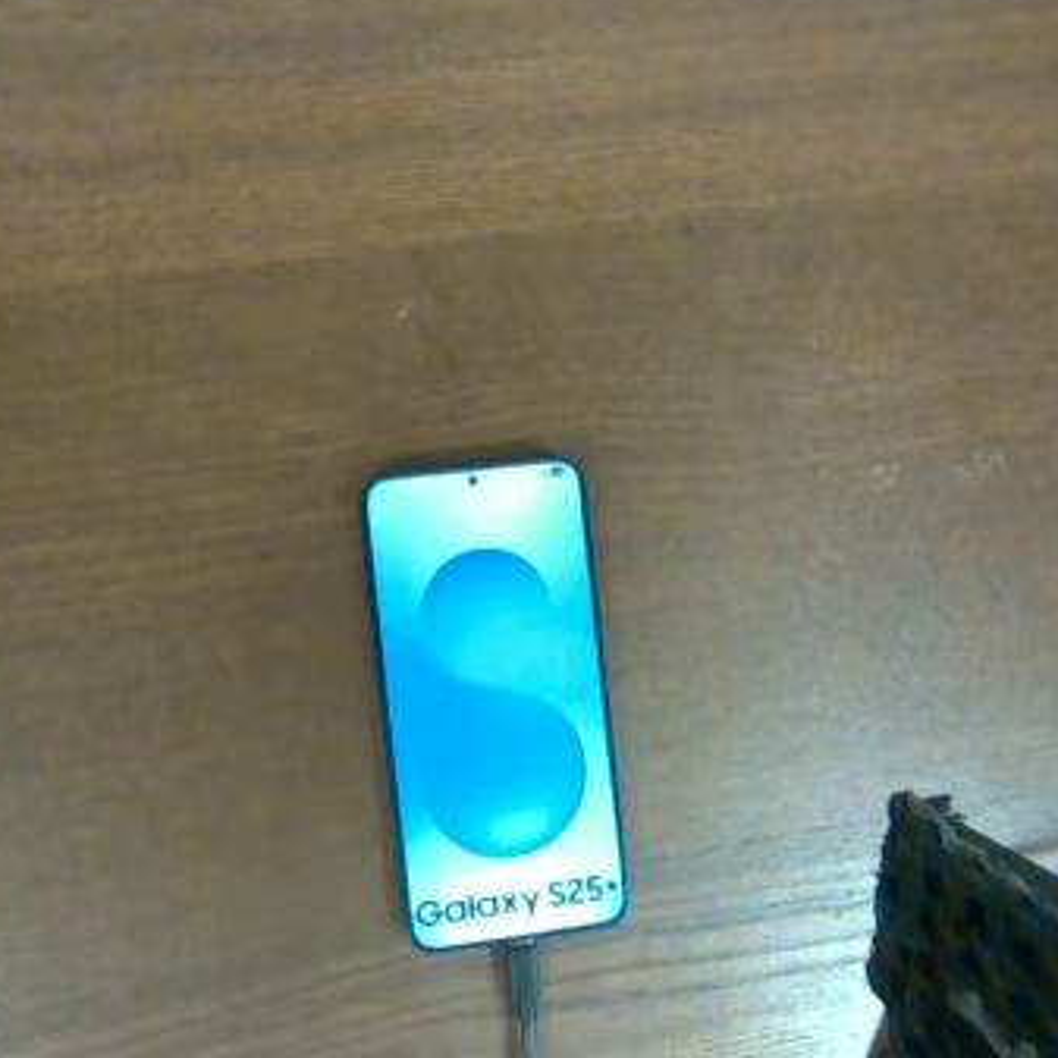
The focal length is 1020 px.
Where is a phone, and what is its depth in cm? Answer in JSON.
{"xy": [497, 729], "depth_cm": 33.8}
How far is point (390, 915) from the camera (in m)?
0.342
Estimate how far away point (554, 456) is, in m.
0.354
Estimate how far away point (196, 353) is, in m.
0.340
